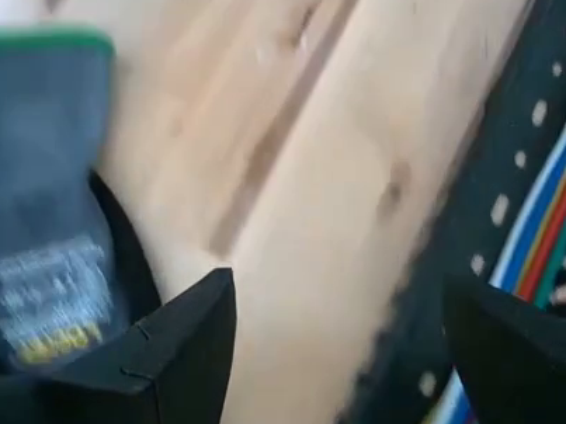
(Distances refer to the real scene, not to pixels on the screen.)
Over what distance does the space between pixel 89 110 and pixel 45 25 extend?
2.49 inches

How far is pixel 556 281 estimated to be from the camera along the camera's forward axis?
164 millimetres

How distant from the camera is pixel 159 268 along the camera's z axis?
7.16 inches

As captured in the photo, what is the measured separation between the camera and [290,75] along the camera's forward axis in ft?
0.676

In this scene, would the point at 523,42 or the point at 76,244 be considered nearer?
the point at 76,244

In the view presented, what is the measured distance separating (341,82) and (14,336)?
6.53 inches

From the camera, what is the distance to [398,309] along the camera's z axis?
0.173 m

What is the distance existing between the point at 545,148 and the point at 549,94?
2.7 cm

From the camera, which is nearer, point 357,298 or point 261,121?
point 357,298

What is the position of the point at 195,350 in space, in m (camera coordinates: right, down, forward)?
(-0.014, 0.023, 0.076)

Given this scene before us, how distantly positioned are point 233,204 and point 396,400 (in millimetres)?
98

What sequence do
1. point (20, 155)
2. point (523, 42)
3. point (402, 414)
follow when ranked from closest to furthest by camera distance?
1. point (402, 414)
2. point (20, 155)
3. point (523, 42)

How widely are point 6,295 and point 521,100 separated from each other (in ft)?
0.740

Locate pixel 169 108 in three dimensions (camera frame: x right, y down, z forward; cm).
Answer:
(-5.0, -4.6, 20.4)

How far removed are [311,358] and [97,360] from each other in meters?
0.116

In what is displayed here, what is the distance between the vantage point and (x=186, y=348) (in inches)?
2.79

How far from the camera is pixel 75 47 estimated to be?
0.627 feet

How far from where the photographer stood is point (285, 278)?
0.178 metres

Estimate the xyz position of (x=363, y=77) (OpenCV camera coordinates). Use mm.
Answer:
(36, -61, 204)

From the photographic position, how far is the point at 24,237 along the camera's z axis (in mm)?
179

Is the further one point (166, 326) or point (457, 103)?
point (457, 103)

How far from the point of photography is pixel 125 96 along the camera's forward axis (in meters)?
0.207

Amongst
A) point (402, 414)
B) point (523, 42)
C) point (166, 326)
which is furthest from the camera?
point (523, 42)
